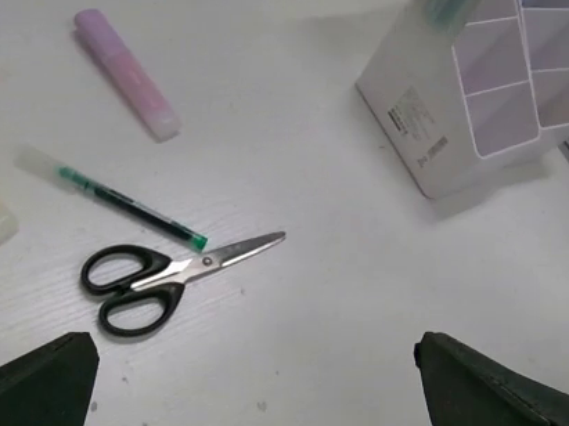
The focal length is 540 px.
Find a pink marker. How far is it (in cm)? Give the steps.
Position in the image: (97, 33)
Edge pixels: (80, 11), (174, 136)
Size in pixels = sqrt((174 - 80)^2 + (136 - 11)^2) = 156 px
True size: about 12.1 cm
Depth = focal length * true size / size in pixels = 540 * 12.1 / 156 = 41.9 cm
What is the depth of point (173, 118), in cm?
42.0
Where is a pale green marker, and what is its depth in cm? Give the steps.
Position in the image: (32, 159)
Edge pixels: (19, 154), (206, 241)
Size in pixels = sqrt((206 - 19)^2 + (241 - 154)^2) = 206 px
True size: about 14.1 cm
Depth = focal length * true size / size in pixels = 540 * 14.1 / 206 = 37.0 cm
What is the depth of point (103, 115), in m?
0.41
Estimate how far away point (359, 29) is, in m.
0.56
